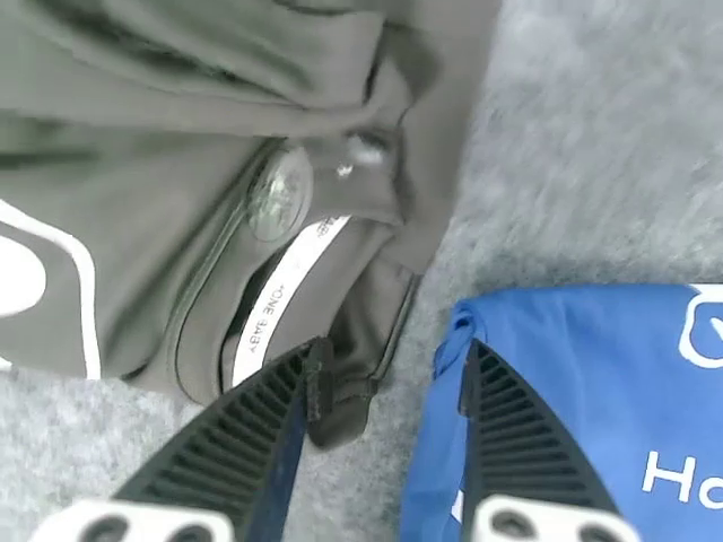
### Which one is more in the foreground, point (184, 487) or point (66, 427)?
Looking at point (184, 487) and point (66, 427), what sits nearer the lens is point (184, 487).

### Find the real distance, not the image one, between point (305, 71) and point (184, 487). I need it in centimeters. A rough figure will do.
Measured point to point, point (305, 71) and point (184, 487) are 13 cm apart.

### camera to point (433, 202) distance pls
I need it in centimeters. A rough figure will do.
The camera is separated from point (433, 202) by 19 cm.

### Is point (380, 424) or is point (641, 299) the farther one from the camera?
Comparing how far point (380, 424) and point (641, 299) are from the camera, the farther is point (380, 424).

### Does point (305, 71) sit beyond the 9 cm mark from the camera?
Yes

### For the log: distance between point (380, 424) and point (526, 19), in centimeters? A rough figure will do.
Going straight from point (380, 424) to point (526, 19) covers 17 cm.

### Give me the depth of point (526, 19). I need it in centimeters. A rough figure will do.
Looking through the camera, point (526, 19) is about 17 cm away.

